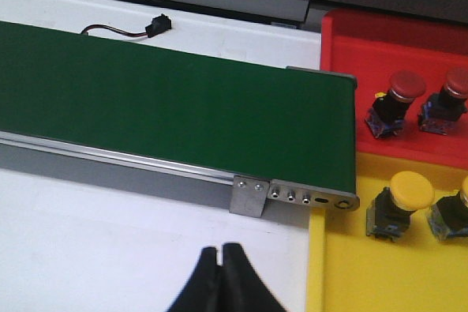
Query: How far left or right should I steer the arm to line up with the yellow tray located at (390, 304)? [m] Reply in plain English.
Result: The lateral shift required before the jaws line up with the yellow tray is 0.152 metres to the right.
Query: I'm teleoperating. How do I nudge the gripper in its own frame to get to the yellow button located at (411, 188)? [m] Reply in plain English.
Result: In the end effector's own frame, reaching the yellow button located at (411, 188) takes a move of 0.164 metres to the right, 0.064 metres down and 0.217 metres forward.
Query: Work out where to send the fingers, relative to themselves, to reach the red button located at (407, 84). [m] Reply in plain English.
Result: From the current fingertip position, the red button located at (407, 84) is reached by moving 0.195 metres to the right, 0.010 metres up and 0.324 metres forward.
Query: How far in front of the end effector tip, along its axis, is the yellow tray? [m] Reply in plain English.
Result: The gripper's remaining advance to be level with the yellow tray is 0.195 metres.
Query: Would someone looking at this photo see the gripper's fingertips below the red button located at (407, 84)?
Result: Yes.
